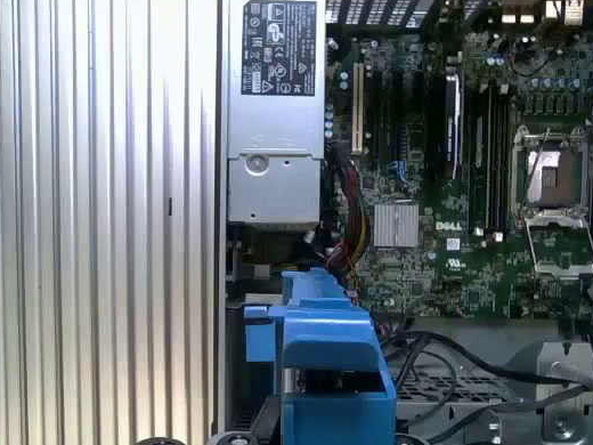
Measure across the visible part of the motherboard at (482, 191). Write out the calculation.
Actual span: about 27.8 cm
Edge pixels: (481, 316), (484, 32)
Span in pixels = sqrt((484 - 481)^2 + (316 - 32)^2) = 284 px
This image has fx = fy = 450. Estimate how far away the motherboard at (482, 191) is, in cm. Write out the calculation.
Distance from the camera = focal length * actual span / span in pixels = 450 * 27.8 / 284 = 44.0 cm
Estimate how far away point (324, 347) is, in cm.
9.3
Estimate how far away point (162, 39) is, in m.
0.468
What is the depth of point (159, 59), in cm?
46.8
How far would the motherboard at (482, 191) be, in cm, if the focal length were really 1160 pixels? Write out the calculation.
Distance from the camera = focal length * actual span / span in pixels = 1160 * 27.8 / 284 = 113.5 cm
